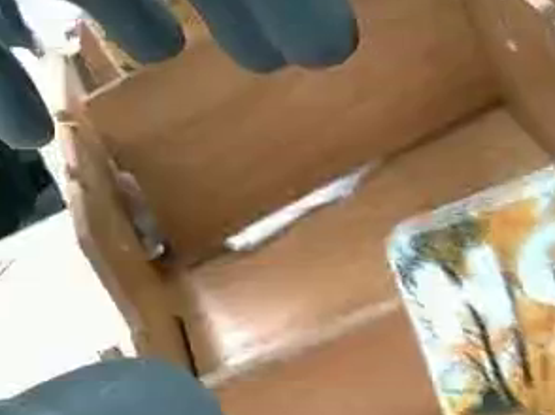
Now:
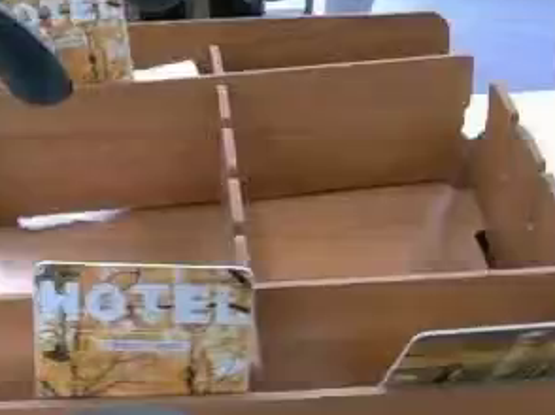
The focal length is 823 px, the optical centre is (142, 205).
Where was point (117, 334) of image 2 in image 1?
out of view
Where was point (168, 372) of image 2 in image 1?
out of view
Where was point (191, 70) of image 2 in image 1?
out of view
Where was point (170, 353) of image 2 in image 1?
out of view
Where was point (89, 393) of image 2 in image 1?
out of view
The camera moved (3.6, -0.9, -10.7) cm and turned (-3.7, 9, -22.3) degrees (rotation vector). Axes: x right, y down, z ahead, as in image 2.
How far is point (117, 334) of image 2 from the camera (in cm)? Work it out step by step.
Match in image 1: out of view, so can't triangulate
Depth ≈ 20.8 cm
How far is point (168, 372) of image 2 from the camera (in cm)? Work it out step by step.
Match in image 1: out of view, so can't triangulate
Depth ≈ 21.2 cm
